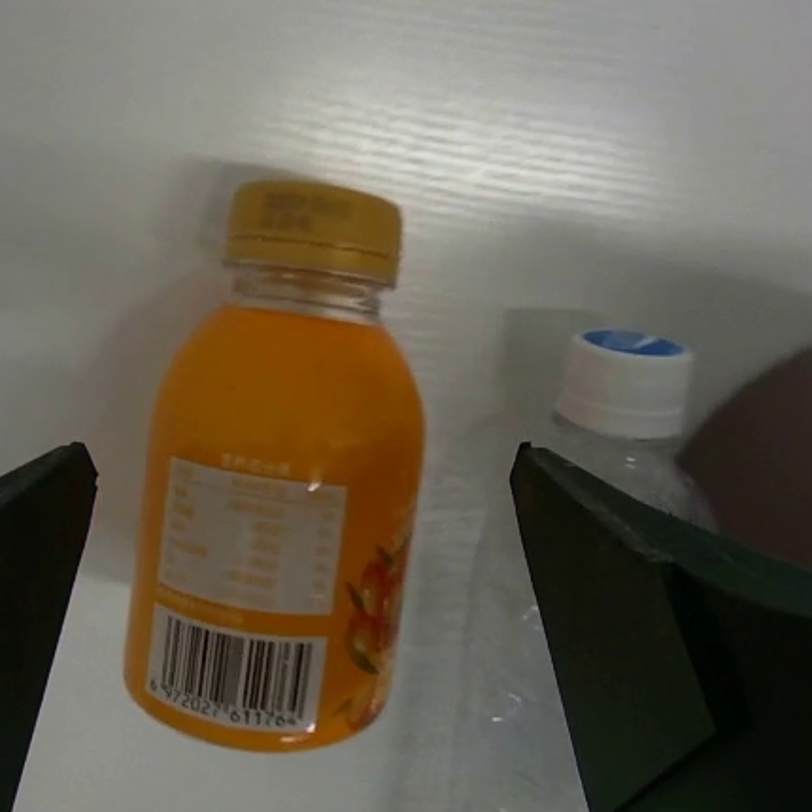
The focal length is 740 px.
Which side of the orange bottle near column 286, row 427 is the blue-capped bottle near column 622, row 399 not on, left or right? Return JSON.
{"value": "left"}
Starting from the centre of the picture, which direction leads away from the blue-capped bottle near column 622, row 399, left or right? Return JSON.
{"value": "left"}
